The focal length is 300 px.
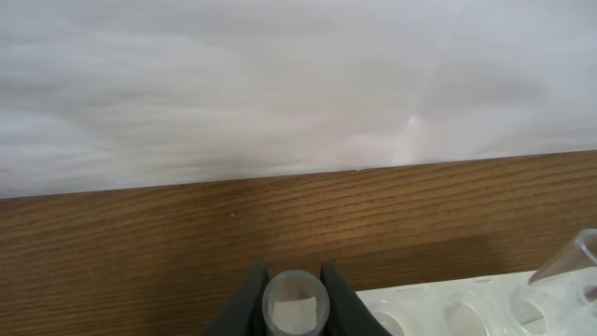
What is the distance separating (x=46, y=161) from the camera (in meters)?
0.240

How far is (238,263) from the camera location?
0.223 meters

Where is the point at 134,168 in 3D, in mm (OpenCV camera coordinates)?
(-135, 0, 256)

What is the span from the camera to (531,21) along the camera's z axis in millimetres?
202

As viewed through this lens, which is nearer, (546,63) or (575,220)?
(546,63)

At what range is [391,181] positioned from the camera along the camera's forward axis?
280 mm

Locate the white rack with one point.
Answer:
[448, 303]

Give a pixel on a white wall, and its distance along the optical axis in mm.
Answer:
(298, 84), 215 mm

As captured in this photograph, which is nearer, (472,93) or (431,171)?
(472,93)

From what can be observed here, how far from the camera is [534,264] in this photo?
0.224 m

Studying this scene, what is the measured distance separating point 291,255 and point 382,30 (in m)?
0.168

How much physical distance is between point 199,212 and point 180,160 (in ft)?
0.154

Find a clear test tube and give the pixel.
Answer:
[298,306]

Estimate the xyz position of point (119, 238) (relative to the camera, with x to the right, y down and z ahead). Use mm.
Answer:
(-137, 55, 237)

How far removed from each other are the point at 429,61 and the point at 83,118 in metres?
0.251

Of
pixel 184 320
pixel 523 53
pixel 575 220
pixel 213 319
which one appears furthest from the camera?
pixel 575 220

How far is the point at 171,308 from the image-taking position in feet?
0.658

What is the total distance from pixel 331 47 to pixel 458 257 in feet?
0.591

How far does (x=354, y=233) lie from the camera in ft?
0.789

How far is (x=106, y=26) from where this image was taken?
0.565 ft
